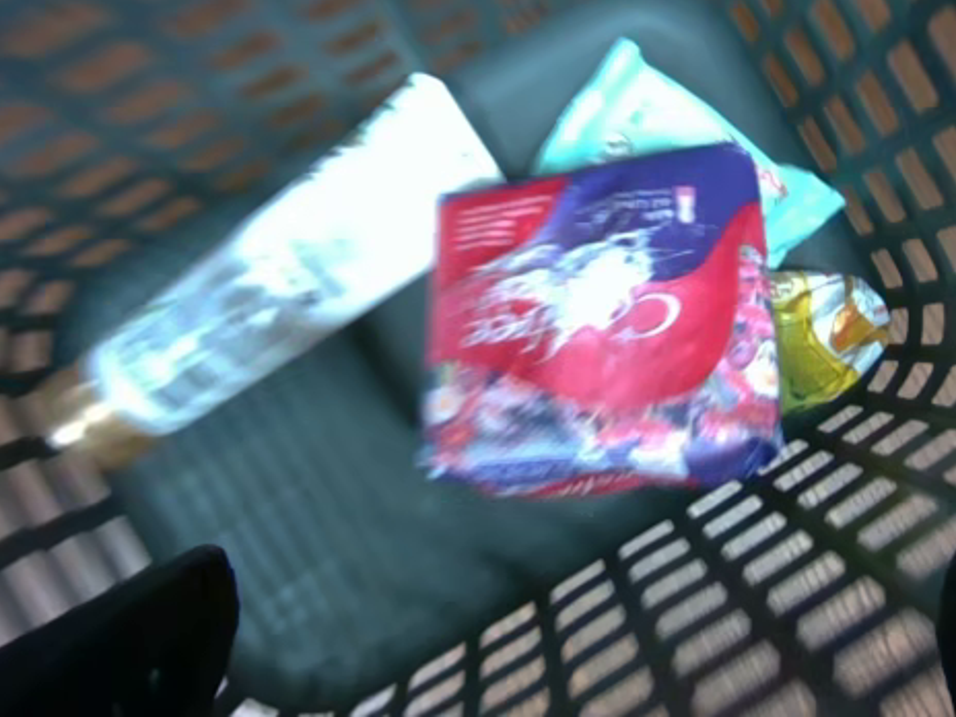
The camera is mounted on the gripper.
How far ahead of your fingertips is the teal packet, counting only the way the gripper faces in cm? 26.0 centimetres
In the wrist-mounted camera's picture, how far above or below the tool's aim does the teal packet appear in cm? 3.2 centimetres up
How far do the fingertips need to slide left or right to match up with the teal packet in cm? 2.8 centimetres to the right
